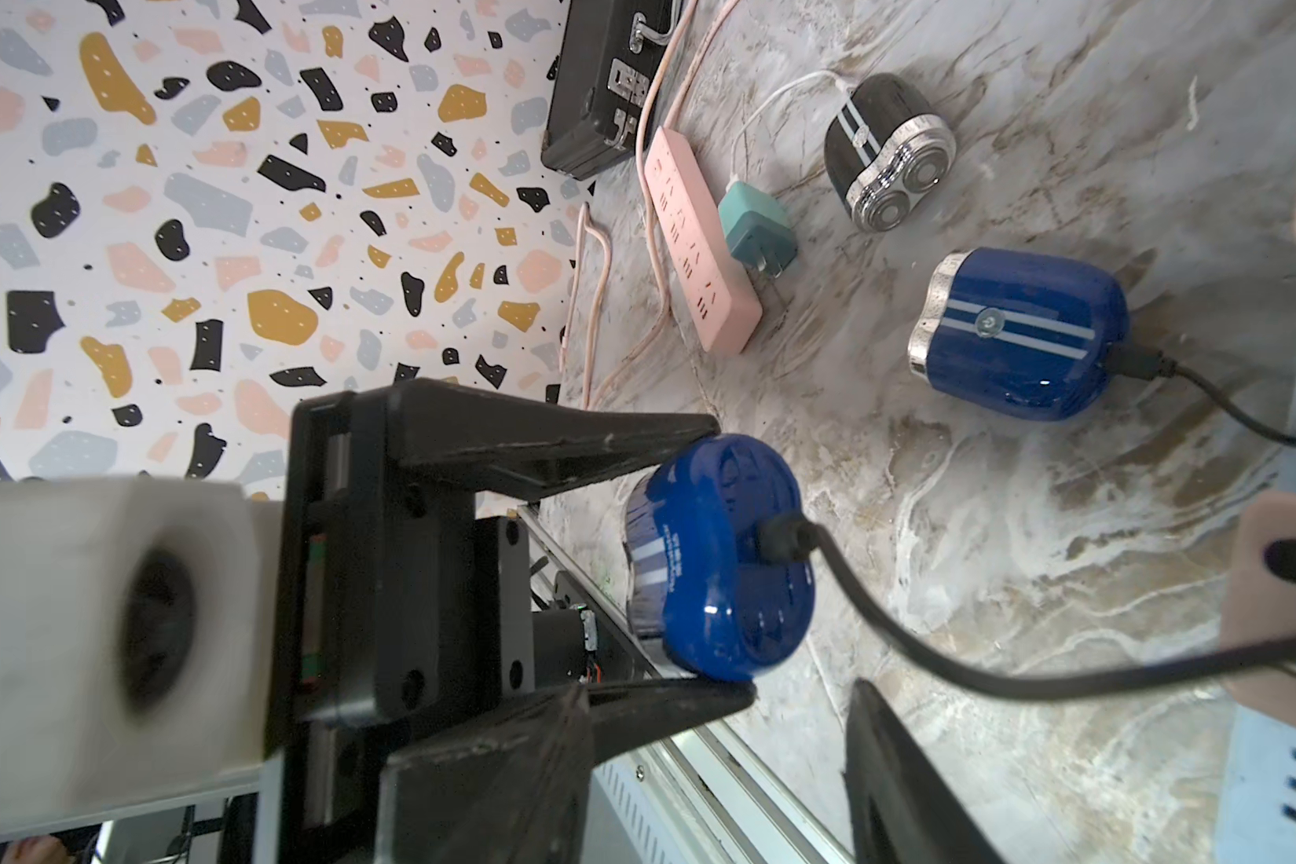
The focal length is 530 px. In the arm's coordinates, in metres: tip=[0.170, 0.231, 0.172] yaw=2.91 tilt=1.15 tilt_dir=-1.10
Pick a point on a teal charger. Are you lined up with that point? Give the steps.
Teal charger: pixel (753, 217)
Spot straight below the gripper: (1096, 656)
Gap right in the picture ≈ -0.125 m
Gap up in the picture ≈ 0.218 m
Picture right, in the arm's axes = (cos(yaw), sin(yaw)) = (cos(2.91), sin(2.91)) = (-0.973, 0.230)
Picture up, in the arm's axes = (-sin(yaw), cos(yaw)) = (-0.230, -0.973)
Move = gap right × picture right + gap up × picture up = -0.125 × (-0.973, 0.230) + 0.218 × (-0.230, -0.973) = (0.071, -0.241) m
Target = tip + move = (0.170, 0.231) + (0.071, -0.241) = (0.241, -0.010) m
Distance to move = √(0.071² + (-0.241)²) = 0.251 m
Lined up (within 0.02 m)? 0.251 ≥ 0.02, so no
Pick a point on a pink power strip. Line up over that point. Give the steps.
Pink power strip: pixel (716, 286)
Spot straight below the gripper: (1096, 656)
Gap right in the picture ≈ -0.174 m
Gap up in the picture ≈ 0.199 m
Picture right, in the arm's axes = (cos(yaw), sin(yaw)) = (cos(2.91), sin(2.91)) = (-0.973, 0.230)
Picture up, in the arm's axes = (-sin(yaw), cos(yaw)) = (-0.230, -0.973)
Move = gap right × picture right + gap up × picture up = -0.174 × (-0.973, 0.230) + 0.199 × (-0.230, -0.973) = (0.124, -0.234) m
Target = tip + move = (0.170, 0.231) + (0.124, -0.234) = (0.294, -0.003) m
Distance to move = √(0.124² + (-0.234)²) = 0.265 m
Lined up to begin with (within 0.02 m)? 0.265 ≥ 0.02, so no
